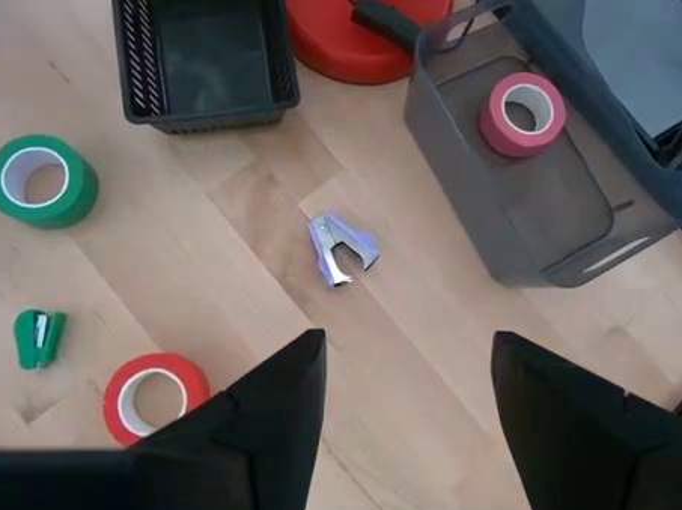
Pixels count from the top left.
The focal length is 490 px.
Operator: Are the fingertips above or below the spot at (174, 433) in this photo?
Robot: above
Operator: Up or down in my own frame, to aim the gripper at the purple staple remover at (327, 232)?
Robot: down
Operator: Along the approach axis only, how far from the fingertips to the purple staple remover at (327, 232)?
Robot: 24.9 cm
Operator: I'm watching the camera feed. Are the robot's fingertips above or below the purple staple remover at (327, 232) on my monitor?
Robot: below
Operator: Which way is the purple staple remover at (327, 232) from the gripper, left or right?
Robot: left
